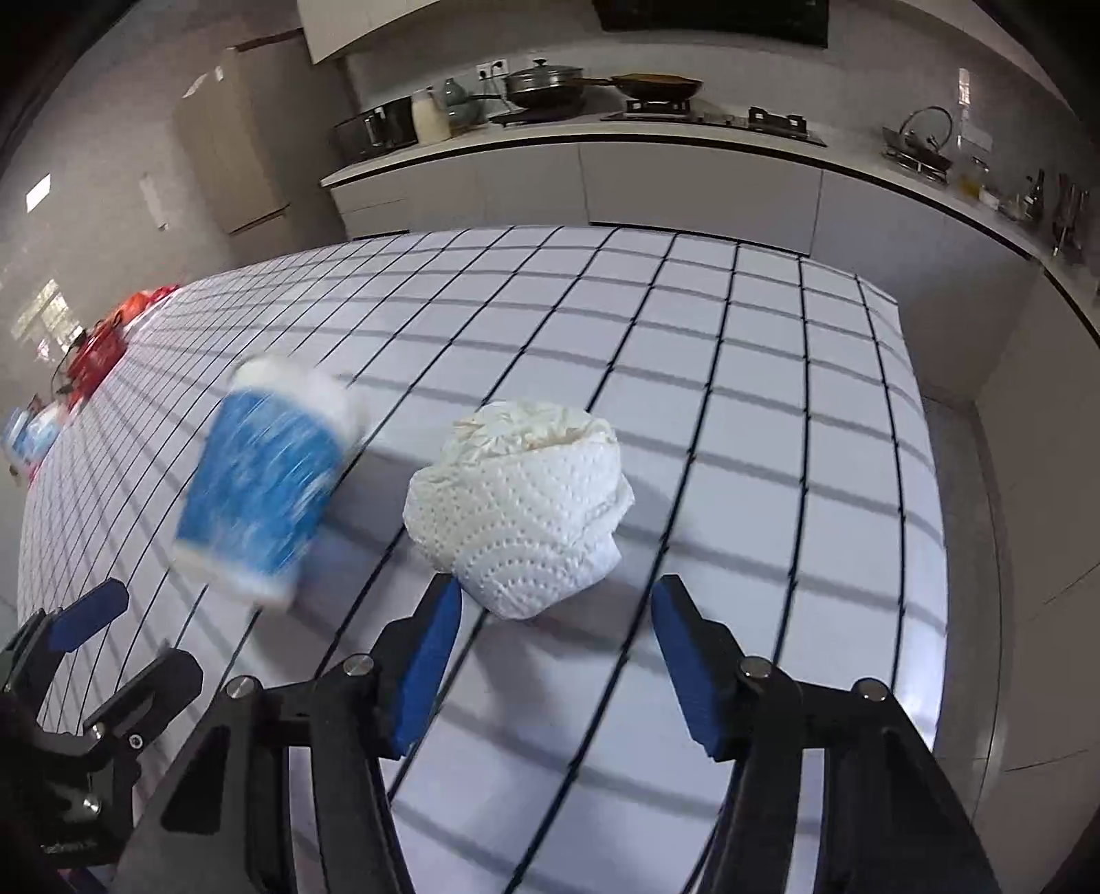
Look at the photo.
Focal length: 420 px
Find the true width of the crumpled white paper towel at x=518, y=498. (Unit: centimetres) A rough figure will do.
Around 6 cm across.
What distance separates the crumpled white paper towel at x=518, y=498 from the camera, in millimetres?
The camera is 106 mm from the crumpled white paper towel at x=518, y=498.
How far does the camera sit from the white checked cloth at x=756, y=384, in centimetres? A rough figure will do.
Around 17 cm.
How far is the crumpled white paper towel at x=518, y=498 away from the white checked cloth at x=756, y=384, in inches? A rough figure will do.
I'd say 5 in.
